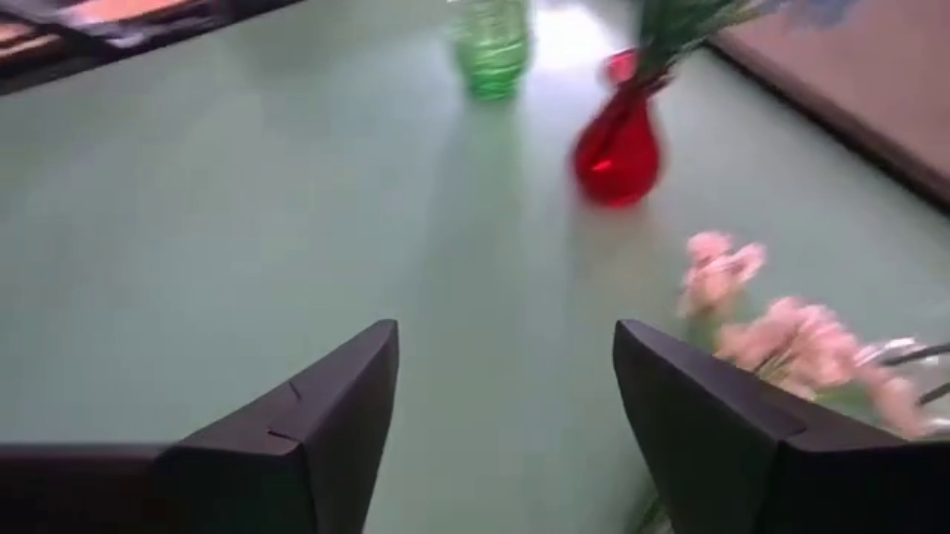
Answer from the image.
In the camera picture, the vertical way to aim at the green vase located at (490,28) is up.
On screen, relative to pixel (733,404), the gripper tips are higher.
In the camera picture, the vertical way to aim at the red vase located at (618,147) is up.
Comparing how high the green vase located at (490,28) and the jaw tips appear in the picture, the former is higher.
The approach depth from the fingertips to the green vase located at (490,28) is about 0.33 m.
